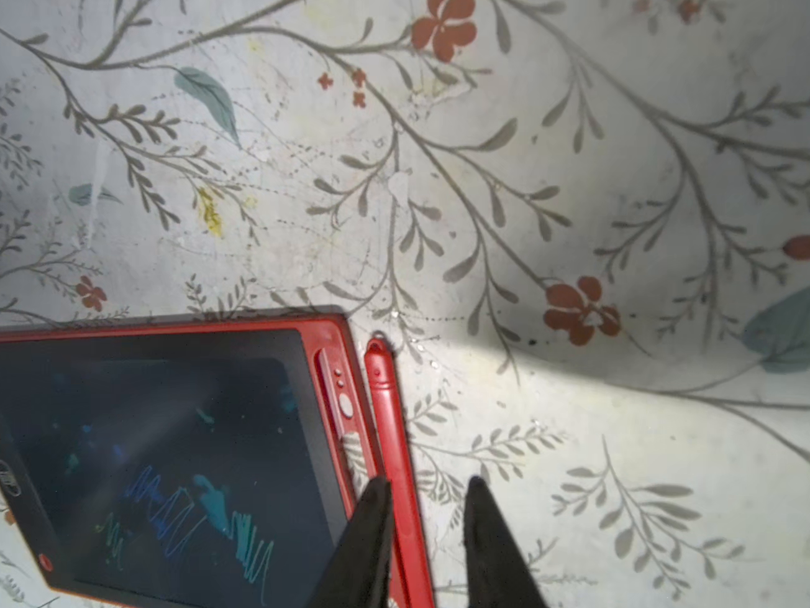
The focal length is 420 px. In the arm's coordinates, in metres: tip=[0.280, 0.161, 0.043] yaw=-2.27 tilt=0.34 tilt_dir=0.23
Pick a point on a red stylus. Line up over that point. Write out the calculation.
Red stylus: pixel (380, 361)
Going straight down, the gripper lands at: (464, 409)
Gap right in the image: about -0.025 m
Gap up in the image: about 0.013 m
Image right, in the arm's axes = (cos(yaw), sin(yaw)) = (cos(-2.27), sin(-2.27)) = (-0.644, -0.765)
Image up, in the arm's axes = (-sin(yaw), cos(yaw)) = (0.765, -0.644)
Move = gap right * image right + gap up * image up = -0.025 * (-0.644, -0.765) + 0.013 * (0.765, -0.644) = (0.026, 0.011) m
Goal = tip + move = (0.280, 0.161) + (0.026, 0.011) = (0.306, 0.172) m
Length of the move = sqrt(0.026^2 + 0.011^2) = 0.028 m
Lined up to begin with (within 0.02 m)? 0.028 >= 0.02, so no
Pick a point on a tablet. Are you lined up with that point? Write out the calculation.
Tablet: pixel (160, 439)
Going straight down, the gripper lands at: (464, 409)
Gap right in the image: about -0.123 m
Gap up in the image: about -0.034 m
Image right, in the arm's axes = (cos(yaw), sin(yaw)) = (cos(-2.27), sin(-2.27)) = (-0.644, -0.765)
Image up, in the arm's axes = (-sin(yaw), cos(yaw)) = (0.765, -0.644)
Move = gap right * image right + gap up * image up = -0.123 * (-0.644, -0.765) + (-0.034) * (0.765, -0.644) = (0.053, 0.116) m
Goal = tip + move = (0.280, 0.161) + (0.053, 0.116) = (0.333, 0.277) m
Length of the move = sqrt(0.053^2 + 0.116^2) = 0.128 m
Lined up (within 0.02 m)? 0.128 >= 0.02, so no
